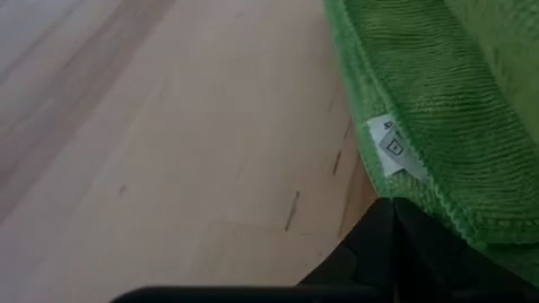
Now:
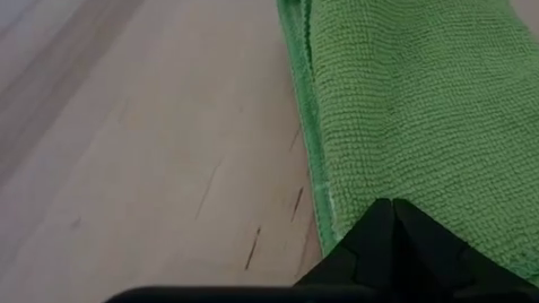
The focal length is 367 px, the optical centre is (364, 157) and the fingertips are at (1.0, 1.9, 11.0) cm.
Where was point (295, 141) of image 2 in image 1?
[335, 99]
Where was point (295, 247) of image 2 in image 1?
[336, 207]
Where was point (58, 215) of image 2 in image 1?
[103, 187]
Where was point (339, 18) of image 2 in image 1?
out of view
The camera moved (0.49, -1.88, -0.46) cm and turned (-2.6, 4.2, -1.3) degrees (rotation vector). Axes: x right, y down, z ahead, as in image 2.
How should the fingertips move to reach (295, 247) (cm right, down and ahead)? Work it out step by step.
In image 1: (336, 207)
Lens distortion: small
Without the rotation = (336, 207) rotated by (2.6, -4.2, 1.3) degrees = (308, 190)
Parallax in y = 190 − 247 = -57 px
Pixels from centre = 190 − 157 = 33 px
Depth = (focal length × move down − pixels from centre × move ahead) / parallax = (367 × (-1.88) − 33 × (-0.46)) / (-57) = (-689.96 − (-15.18)) / (-57) = -674.78 / (-57) = 11.8 cm
Right of the camera = (x − centre x) × depth / focal length = (295 − 364) × 11.8 / 367 = -2.2 cm
Down from the camera = (y − centre y) × depth / focal length = (247 − 157) × 11.8 / 367 = 2.9 cm
From the fingertips = (right, down, depth) − fingertips = (-2.2, 2.9, 11.8) − (1.0, 1.9, 11.0) = (-3.2, 1.0, 0.8) cm
Would closing now pinch that exact spot? maybe
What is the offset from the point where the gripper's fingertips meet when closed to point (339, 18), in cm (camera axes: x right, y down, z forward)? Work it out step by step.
In image 1: out of view, so can't triangulate
Estimated depth ≈ 13.1 cm
Right of the camera = (x − centre x) × depth / focal length = (339 − 364) × 13.1 / 367 = -0.9 cm
Down from the camera = (y − centre y) × depth / focal length = (18 − 157) × 13.1 / 367 = -5.0 cm
From the fingertips = (right, down, depth) − fingertips = (-0.9, -5.0, 13.1) − (1.0, 1.9, 11.0) = (-1.9, -6.9, 2.1) cm
Would closing now pinch that exact spot? no
